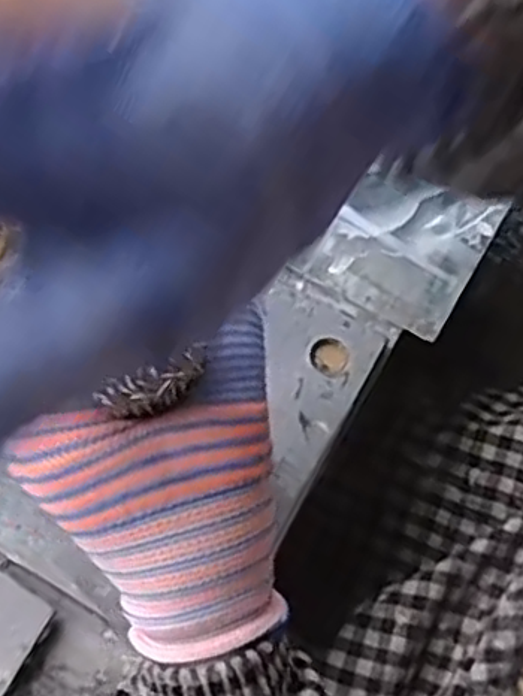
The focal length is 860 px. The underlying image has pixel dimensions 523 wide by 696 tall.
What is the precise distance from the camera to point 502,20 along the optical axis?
0.527ft

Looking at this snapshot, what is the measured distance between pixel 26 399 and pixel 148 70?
0.165 feet

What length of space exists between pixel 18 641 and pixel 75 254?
0.351 meters

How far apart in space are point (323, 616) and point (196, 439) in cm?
33.1

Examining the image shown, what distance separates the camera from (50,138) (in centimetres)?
11.2

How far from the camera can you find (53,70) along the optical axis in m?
0.114

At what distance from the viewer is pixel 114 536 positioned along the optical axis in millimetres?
271

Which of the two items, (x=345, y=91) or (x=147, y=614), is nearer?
(x=345, y=91)

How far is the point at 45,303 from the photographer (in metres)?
0.112

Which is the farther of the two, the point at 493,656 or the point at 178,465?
the point at 493,656

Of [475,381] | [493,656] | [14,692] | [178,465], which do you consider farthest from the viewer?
[475,381]

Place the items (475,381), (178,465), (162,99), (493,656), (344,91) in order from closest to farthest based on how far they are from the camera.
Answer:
(162,99), (344,91), (178,465), (493,656), (475,381)

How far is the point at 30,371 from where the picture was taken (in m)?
0.110

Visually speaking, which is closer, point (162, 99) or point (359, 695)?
point (162, 99)

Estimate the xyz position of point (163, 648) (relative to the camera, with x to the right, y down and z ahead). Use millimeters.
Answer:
(-31, 96, 281)

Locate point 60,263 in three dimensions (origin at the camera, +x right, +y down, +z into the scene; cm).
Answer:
(-2.7, -1.1, 11.3)

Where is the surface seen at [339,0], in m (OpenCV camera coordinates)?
(0.015, -0.065, 0.156)

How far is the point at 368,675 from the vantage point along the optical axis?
484 millimetres

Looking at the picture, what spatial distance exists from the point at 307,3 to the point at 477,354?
42.00 inches

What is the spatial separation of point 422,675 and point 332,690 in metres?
0.055

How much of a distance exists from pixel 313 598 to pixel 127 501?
33.1 centimetres

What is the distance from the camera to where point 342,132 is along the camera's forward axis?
0.155 meters

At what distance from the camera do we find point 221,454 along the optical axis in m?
0.271
